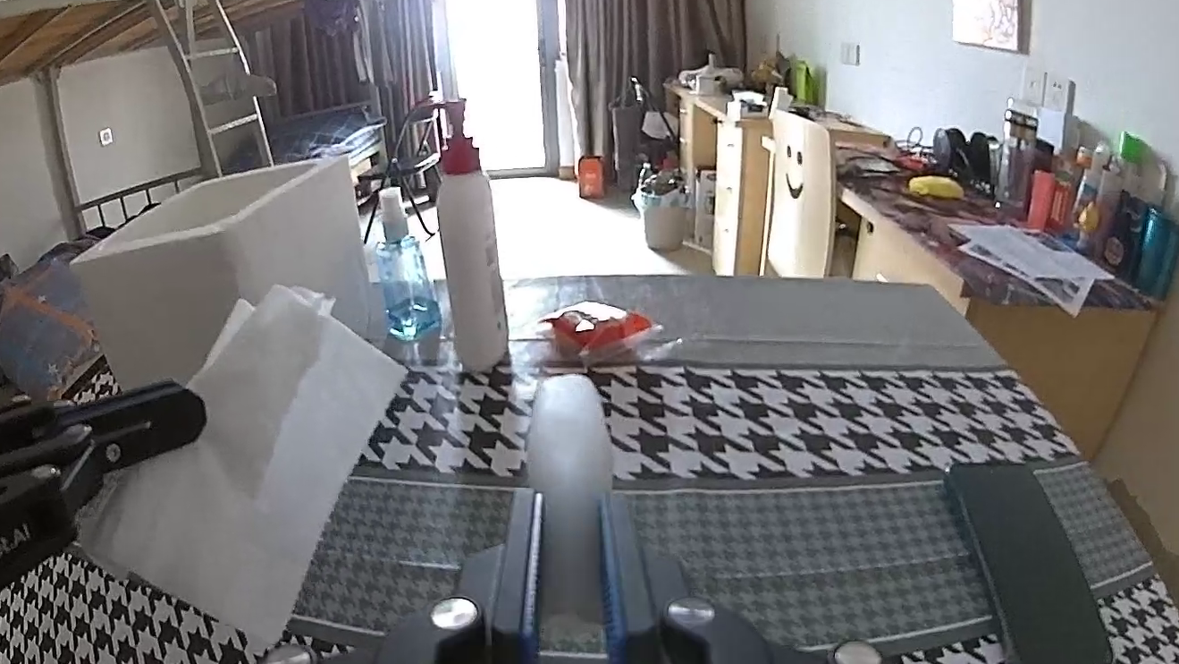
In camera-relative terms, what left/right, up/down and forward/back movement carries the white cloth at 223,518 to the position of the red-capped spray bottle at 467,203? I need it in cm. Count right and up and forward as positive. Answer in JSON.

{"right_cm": 4.6, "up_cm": 15.8, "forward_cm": 20.0}

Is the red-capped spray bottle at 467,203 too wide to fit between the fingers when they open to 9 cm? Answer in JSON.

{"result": false}

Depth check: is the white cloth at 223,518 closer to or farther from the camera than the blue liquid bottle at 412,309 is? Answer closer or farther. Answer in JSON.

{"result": "closer"}

